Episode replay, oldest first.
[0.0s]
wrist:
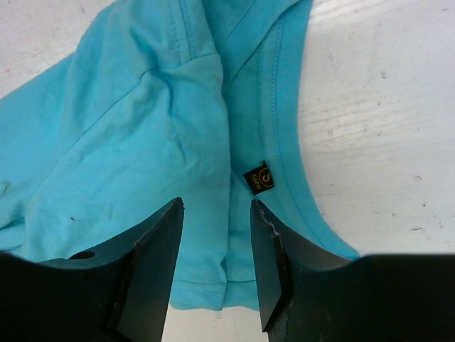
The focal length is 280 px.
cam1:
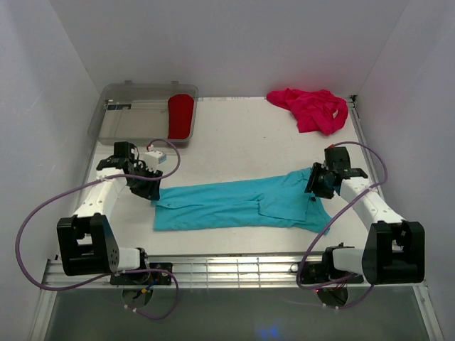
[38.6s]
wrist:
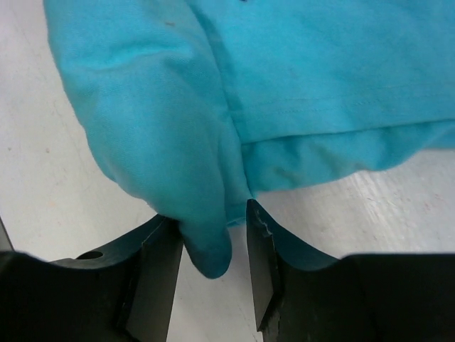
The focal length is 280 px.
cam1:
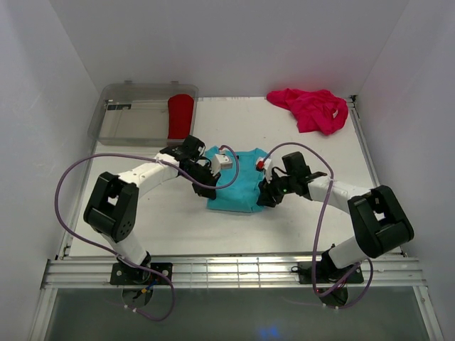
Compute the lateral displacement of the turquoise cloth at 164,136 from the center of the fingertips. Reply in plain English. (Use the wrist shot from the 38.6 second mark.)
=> The side offset from the fingertips to the turquoise cloth at 164,136 works out to 0.7 inches to the left.
